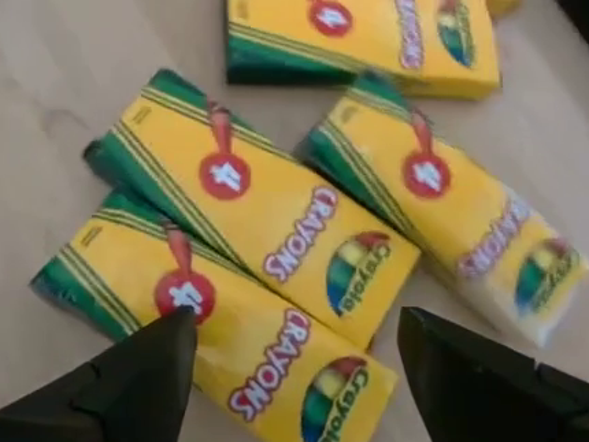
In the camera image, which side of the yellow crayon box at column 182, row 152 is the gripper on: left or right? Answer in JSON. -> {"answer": "right"}
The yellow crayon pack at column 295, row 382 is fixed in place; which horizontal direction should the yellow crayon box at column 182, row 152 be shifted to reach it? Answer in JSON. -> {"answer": "right"}
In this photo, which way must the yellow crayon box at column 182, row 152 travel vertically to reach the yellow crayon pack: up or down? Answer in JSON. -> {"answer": "down"}
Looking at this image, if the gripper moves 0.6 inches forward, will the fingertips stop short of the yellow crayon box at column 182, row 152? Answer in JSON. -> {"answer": true}
